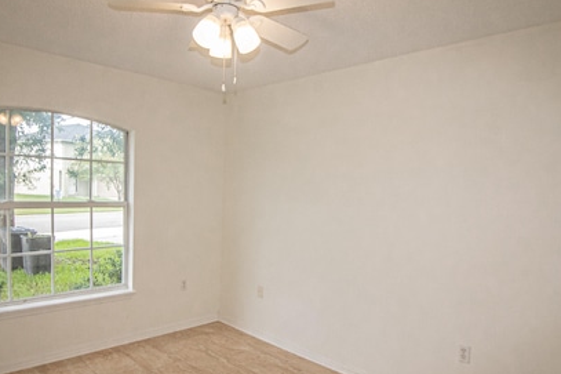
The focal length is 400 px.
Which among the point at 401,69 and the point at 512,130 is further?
the point at 401,69

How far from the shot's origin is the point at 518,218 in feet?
8.21

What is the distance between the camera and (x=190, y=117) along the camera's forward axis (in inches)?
165

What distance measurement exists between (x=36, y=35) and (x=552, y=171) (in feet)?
11.2

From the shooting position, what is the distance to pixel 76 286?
11.6ft

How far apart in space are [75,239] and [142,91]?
4.86 feet

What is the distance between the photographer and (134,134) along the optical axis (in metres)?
3.76

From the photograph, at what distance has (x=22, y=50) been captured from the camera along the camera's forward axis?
122 inches

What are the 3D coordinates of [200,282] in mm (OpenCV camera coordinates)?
(-874, 1039, 4282)

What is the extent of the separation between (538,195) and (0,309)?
3860 mm

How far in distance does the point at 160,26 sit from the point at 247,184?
1.92 m

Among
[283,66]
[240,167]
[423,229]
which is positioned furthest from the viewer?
[240,167]

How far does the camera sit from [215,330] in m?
4.12

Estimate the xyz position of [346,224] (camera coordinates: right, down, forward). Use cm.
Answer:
(54, 32, 336)

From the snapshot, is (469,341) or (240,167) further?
(240,167)

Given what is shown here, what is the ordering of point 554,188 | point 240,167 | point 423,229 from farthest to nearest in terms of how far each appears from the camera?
point 240,167
point 423,229
point 554,188

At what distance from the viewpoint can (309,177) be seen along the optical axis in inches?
144

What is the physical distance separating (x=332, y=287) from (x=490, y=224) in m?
1.36

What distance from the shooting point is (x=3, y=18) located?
257cm

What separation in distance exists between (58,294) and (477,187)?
11.3ft

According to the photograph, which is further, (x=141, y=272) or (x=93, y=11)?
(x=141, y=272)

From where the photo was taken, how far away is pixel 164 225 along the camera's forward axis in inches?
157

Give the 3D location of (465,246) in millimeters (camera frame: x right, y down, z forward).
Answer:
(1226, 402, 2713)
